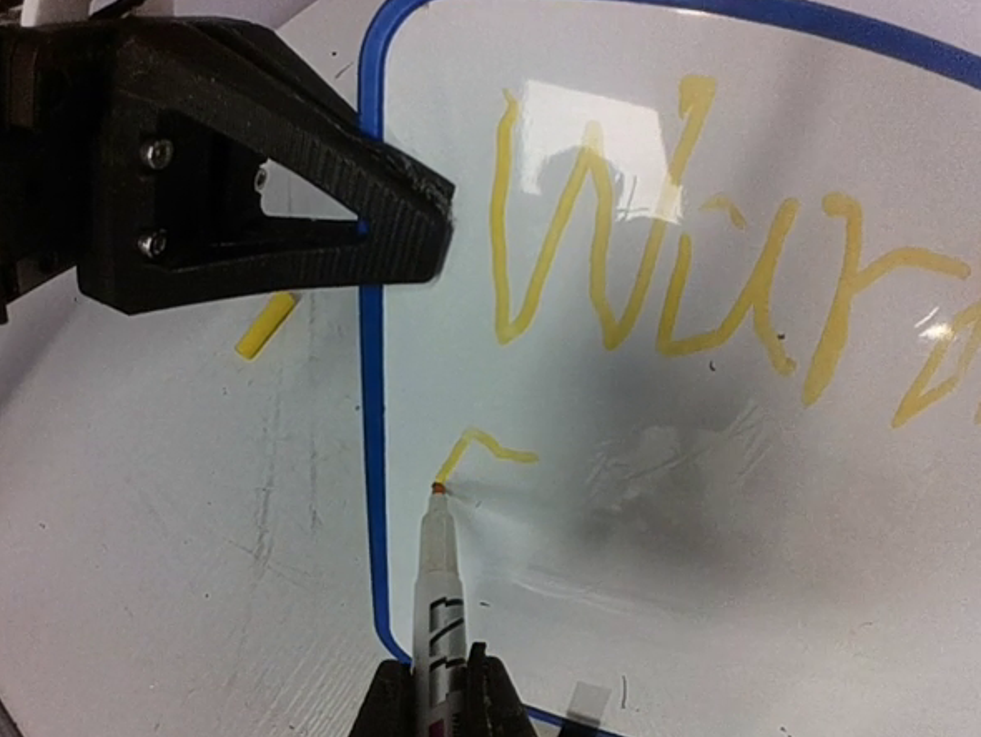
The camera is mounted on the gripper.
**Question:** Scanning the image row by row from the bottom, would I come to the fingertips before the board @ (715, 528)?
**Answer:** yes

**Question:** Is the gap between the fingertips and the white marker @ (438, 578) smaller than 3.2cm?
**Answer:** yes

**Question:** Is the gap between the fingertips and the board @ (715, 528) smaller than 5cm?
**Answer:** no

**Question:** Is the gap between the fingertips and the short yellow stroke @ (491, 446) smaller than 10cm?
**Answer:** yes

